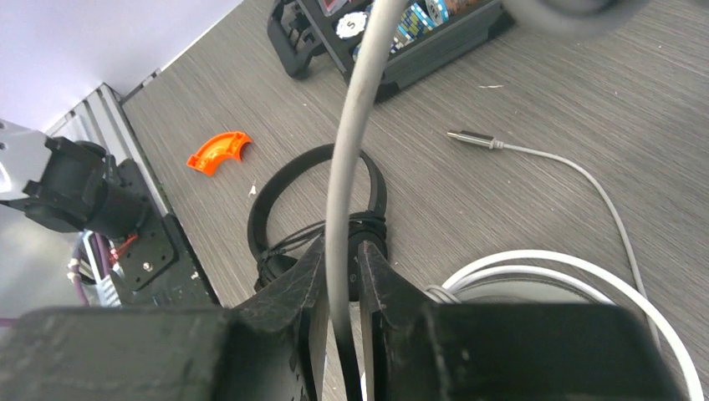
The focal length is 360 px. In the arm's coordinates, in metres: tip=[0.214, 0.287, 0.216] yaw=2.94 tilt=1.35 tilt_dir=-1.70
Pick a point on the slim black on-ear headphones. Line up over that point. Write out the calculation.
Slim black on-ear headphones: at (368, 221)
Going straight down, the gripper lands at: (415, 321)
Gap right in the picture ≈ -0.027 m
Gap up in the picture ≈ 0.079 m
Picture right, in the arm's axes = (cos(yaw), sin(yaw)) = (cos(2.94), sin(2.94)) = (-0.980, 0.200)
Picture up, in the arm's axes = (-sin(yaw), cos(yaw)) = (-0.200, -0.980)
Move = gap right · picture right + gap up · picture up = -0.027 · (-0.980, 0.200) + 0.079 · (-0.200, -0.980) = (0.011, -0.083) m
Goal = tip + move = (0.214, 0.287) + (0.011, -0.083) = (0.225, 0.204) m
Distance to move = √(0.011² + (-0.083)²) = 0.084 m
Lined up before moving (within 0.02 m)? 0.084 ≥ 0.02, so no
